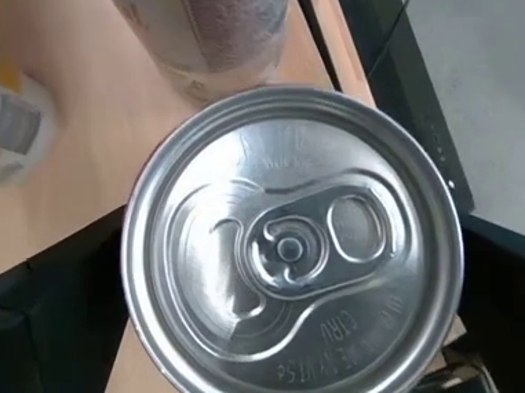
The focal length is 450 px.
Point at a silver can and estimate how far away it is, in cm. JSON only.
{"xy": [292, 242], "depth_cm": 7.9}
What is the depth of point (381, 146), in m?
0.082
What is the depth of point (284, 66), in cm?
20.1
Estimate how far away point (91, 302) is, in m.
0.077
